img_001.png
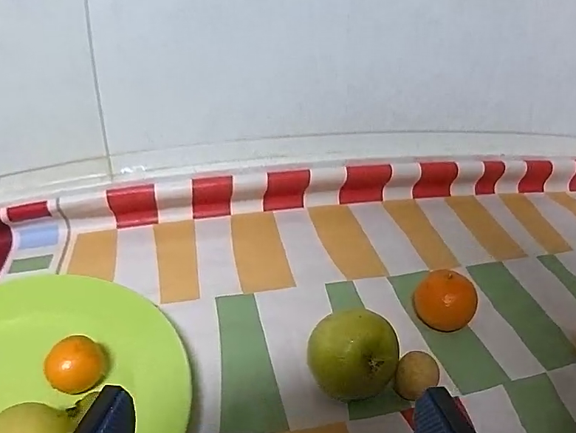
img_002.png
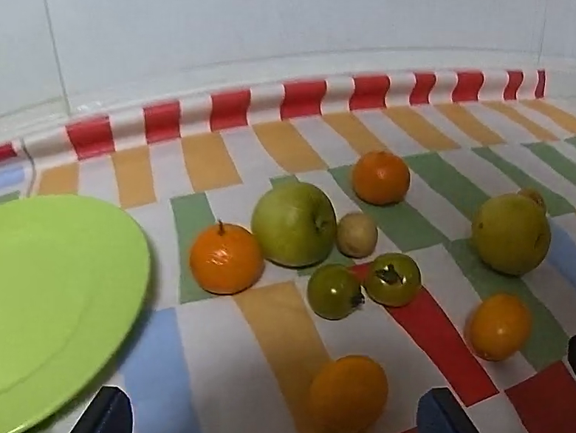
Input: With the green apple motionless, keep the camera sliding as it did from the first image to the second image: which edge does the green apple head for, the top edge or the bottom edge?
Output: The top edge
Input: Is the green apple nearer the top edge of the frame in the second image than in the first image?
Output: Yes
